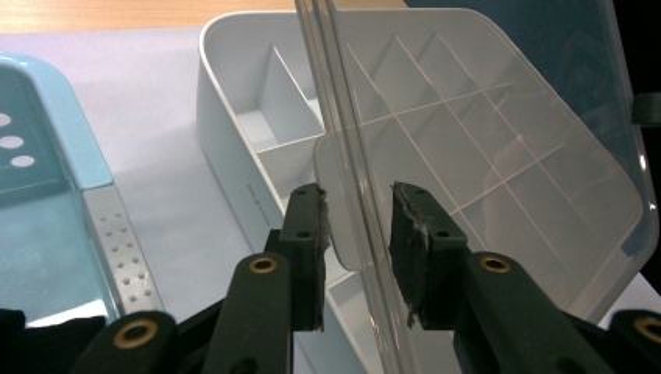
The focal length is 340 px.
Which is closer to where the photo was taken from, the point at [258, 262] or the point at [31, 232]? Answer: point at [258, 262]
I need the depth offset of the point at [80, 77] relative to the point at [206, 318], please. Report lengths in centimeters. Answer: 15.6
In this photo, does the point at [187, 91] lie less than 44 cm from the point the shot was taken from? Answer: Yes.
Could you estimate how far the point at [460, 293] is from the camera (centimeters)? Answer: 7.3
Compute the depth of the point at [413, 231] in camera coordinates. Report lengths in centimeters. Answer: 8.1
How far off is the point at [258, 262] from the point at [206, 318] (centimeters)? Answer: 1.4
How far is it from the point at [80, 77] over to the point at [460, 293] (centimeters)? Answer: 26.2
